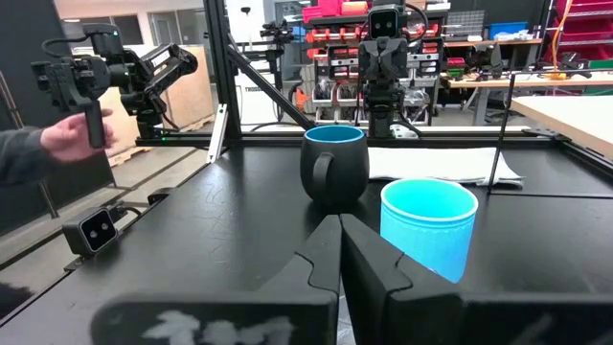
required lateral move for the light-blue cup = right
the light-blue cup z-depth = 0.33 m
